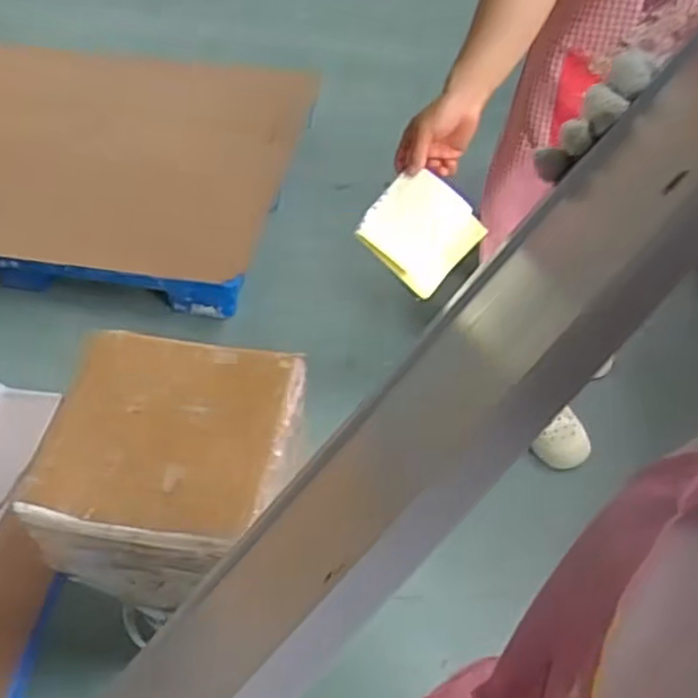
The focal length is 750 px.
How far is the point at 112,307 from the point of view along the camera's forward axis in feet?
6.537

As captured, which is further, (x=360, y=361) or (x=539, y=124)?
(x=360, y=361)

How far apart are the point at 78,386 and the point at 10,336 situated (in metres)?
1.079

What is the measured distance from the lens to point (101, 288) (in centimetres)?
196.8

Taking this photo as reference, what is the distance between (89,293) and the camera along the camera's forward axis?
197.6cm

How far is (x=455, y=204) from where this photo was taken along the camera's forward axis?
39.71 inches

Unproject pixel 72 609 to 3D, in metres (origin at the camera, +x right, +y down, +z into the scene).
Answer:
(-0.496, 0.468, 1.341)

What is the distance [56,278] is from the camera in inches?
76.87

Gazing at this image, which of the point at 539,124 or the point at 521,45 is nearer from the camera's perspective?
the point at 521,45

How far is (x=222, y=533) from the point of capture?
862mm

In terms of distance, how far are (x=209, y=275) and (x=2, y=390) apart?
1006 millimetres

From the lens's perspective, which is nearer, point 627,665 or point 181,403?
point 627,665

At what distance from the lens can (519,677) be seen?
0.332 m

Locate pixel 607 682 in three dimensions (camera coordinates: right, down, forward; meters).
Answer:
(0.085, 0.110, 0.246)

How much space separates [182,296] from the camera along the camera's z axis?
190.0 cm

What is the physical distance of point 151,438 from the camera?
95.9cm

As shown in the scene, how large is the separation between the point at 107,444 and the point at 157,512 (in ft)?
0.402

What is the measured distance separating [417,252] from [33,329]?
131.9cm

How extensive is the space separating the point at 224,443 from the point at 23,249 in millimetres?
1538

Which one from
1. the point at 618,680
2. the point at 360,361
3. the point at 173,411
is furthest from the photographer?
the point at 360,361

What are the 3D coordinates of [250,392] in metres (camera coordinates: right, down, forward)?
(-0.132, 0.058, 1.004)

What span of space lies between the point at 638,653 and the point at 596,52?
96.4 cm

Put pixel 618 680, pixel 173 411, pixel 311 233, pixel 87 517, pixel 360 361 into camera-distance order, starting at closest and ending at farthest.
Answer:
1. pixel 618 680
2. pixel 87 517
3. pixel 173 411
4. pixel 360 361
5. pixel 311 233
